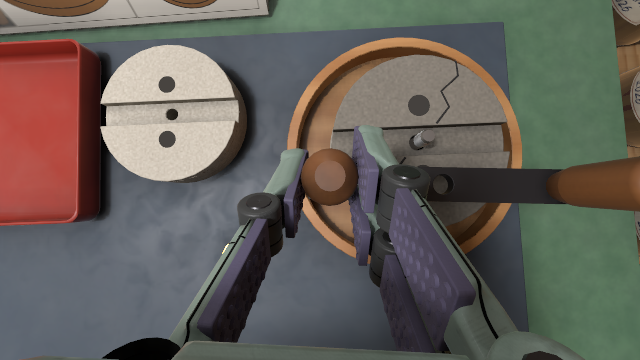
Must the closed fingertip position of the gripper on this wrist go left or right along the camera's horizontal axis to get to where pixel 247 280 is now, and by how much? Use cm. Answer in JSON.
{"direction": "left", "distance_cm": 2.4}

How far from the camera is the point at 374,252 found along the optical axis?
103 mm

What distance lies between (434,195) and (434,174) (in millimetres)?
12

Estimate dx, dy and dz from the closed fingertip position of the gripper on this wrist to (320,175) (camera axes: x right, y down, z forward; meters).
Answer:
(-0.004, -0.003, -0.021)

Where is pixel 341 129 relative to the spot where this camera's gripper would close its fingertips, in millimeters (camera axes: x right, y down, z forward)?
(12, -39, 78)

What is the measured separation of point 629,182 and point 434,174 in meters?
0.076

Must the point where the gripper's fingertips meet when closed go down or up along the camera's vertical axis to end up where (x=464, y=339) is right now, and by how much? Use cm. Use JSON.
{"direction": "down", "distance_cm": 2.6}

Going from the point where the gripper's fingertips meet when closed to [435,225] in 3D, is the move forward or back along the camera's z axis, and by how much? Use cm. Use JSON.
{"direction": "back", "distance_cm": 6.3}

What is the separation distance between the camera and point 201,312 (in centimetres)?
6.0

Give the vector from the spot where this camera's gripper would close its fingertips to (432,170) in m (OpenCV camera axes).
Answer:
(0.061, -0.007, 0.032)

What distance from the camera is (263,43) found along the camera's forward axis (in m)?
0.302

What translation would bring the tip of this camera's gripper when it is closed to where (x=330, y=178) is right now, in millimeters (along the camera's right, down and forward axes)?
(0, -2, -22)

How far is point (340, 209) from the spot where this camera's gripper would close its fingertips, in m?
0.143

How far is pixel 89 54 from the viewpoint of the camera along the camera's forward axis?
286 millimetres

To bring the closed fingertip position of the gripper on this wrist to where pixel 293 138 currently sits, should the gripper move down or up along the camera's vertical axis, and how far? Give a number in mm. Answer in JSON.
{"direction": "up", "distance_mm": 39}

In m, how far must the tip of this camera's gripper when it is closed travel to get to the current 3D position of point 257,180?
0.177

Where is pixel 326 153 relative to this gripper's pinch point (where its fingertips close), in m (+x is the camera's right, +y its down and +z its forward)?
(-0.002, -0.012, -0.018)

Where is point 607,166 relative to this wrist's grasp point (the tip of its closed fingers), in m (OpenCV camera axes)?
(0.124, -0.007, -0.005)

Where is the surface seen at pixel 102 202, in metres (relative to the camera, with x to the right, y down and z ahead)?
(-0.228, 0.024, 0.295)

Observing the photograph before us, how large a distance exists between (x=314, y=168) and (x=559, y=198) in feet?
0.456
